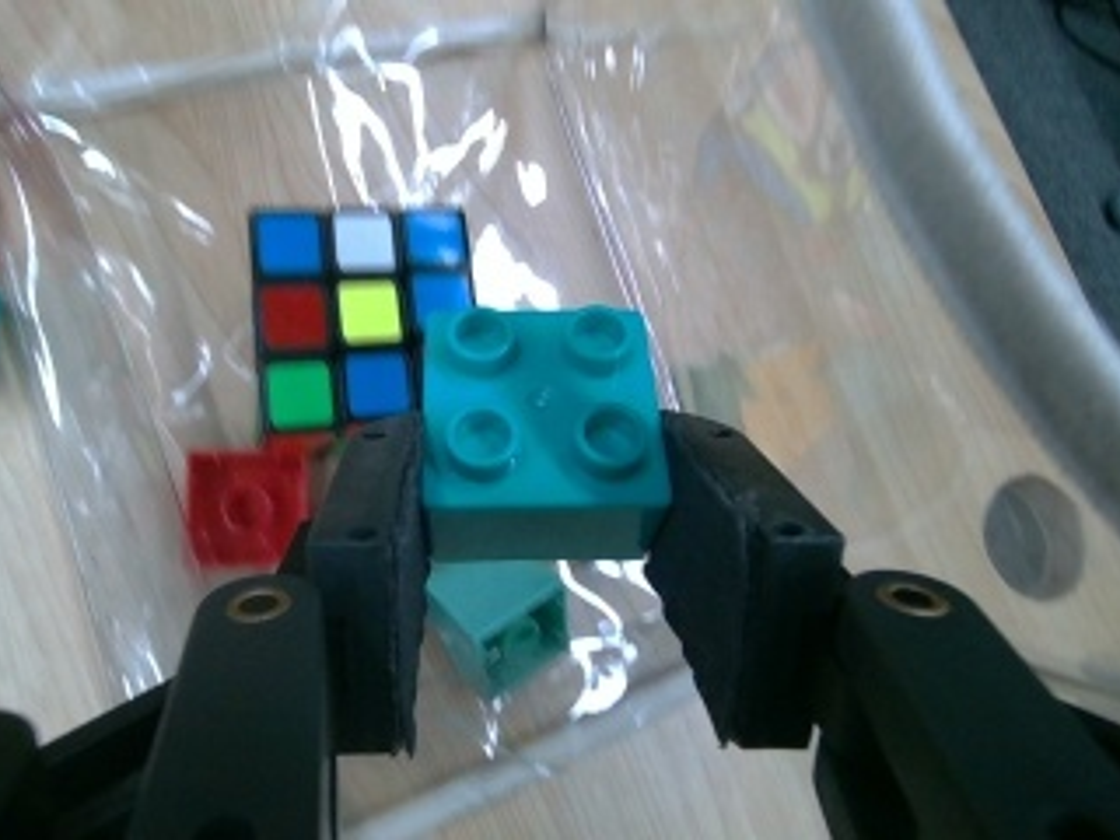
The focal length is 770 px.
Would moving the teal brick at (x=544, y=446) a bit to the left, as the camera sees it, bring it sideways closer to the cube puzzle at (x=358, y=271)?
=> yes
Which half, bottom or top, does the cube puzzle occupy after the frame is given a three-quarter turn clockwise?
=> bottom
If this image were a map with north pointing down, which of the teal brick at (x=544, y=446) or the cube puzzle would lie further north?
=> the teal brick
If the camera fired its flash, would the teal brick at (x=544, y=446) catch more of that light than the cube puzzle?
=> yes
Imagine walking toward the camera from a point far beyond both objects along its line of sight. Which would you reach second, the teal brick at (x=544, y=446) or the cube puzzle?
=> the teal brick
